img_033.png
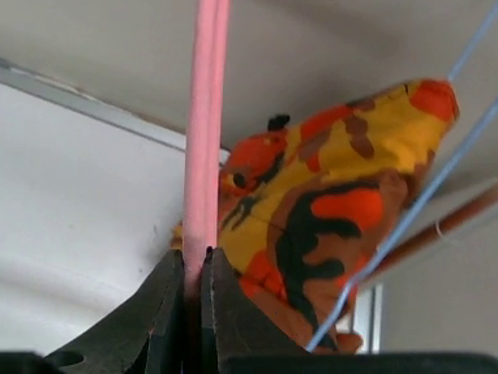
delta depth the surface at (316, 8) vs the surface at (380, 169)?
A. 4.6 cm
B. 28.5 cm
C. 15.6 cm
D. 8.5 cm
D
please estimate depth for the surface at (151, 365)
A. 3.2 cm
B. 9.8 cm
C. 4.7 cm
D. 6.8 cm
D
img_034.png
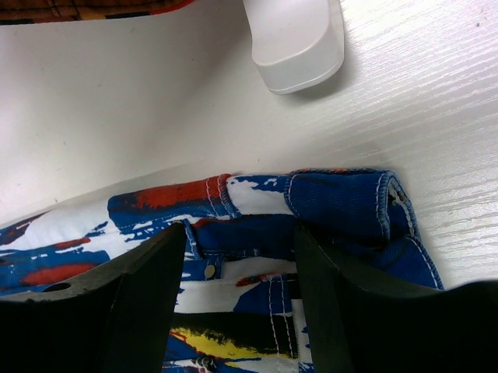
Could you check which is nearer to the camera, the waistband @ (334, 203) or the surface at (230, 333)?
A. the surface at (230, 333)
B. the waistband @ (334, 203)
B
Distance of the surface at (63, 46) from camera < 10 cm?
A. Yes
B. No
B
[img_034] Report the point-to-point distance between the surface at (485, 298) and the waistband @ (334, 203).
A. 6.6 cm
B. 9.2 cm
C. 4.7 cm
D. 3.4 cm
B
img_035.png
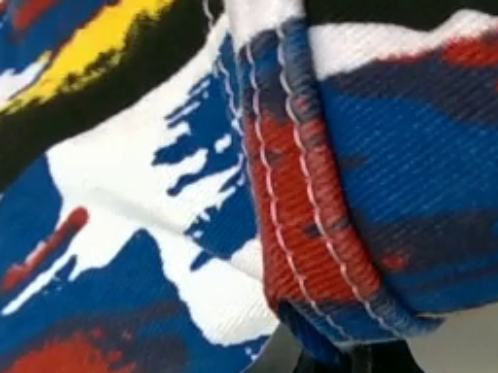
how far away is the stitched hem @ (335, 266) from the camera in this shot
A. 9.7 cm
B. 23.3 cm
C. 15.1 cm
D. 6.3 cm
A
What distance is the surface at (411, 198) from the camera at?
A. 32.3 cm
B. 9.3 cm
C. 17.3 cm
B
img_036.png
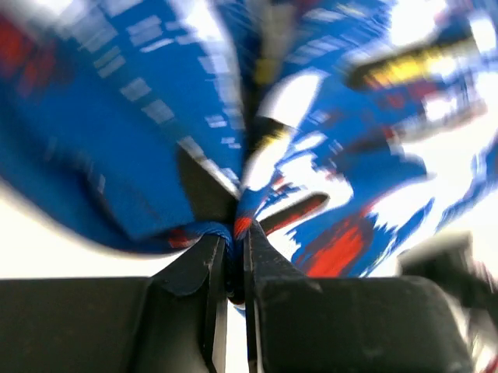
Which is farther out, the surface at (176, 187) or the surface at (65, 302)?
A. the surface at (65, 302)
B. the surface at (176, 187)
B
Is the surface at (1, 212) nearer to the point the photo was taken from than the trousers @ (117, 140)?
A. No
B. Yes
A
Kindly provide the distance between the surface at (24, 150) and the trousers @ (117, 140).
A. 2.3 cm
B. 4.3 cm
B
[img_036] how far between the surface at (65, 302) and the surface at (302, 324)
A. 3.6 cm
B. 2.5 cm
B
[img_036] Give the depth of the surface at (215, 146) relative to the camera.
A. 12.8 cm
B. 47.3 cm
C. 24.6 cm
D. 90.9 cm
A
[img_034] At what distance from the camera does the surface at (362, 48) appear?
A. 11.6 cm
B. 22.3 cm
A
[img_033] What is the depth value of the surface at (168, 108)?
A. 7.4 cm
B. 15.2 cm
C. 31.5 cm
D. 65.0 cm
D
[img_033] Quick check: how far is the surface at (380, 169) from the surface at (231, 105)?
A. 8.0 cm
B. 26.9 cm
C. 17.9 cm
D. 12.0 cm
B
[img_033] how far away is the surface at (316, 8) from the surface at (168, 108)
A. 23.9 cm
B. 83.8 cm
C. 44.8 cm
A
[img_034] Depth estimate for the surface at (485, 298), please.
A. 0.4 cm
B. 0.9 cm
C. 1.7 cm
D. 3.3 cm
D
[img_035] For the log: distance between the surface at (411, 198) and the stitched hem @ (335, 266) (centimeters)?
1.3 cm.
